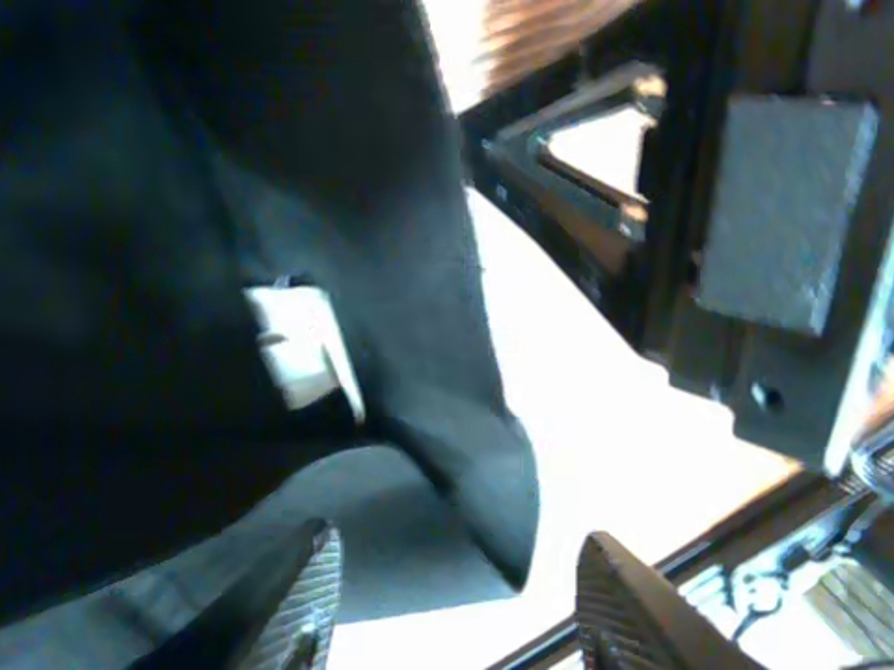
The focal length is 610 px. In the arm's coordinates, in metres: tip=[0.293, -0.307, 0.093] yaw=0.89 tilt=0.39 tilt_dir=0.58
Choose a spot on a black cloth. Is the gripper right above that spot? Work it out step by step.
Black cloth: pixel (138, 155)
Where the gripper would land: (339, 291)
Error right in the image ≈ -0.041 m
Error up in the image ≈ 0.038 m
Image right, in the arm's axes = (cos(yaw), sin(yaw)) = (cos(0.89), sin(0.89)) = (0.629, 0.777)
Image up, in the arm's axes = (-sin(yaw), cos(yaw)) = (-0.777, 0.629)
Move = error right * image right + error up * image up = -0.041 * (0.629, 0.777) + 0.038 * (-0.777, 0.629) = (-0.055, -0.008) m
New position = tip + move = (0.293, -0.307) + (-0.055, -0.008) = (0.238, -0.315) m
Distance to move = sqrt((-0.055)^2 + (-0.008)^2) = 0.056 m
Lined up (within 0.02 m)? 0.056 >= 0.02, so no
